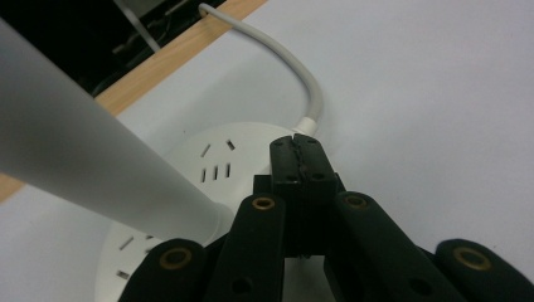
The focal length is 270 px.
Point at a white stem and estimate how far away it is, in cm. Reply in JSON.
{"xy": [82, 164], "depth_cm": 5.9}
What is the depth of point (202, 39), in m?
0.296
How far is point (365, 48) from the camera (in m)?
0.179
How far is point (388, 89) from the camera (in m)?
0.155
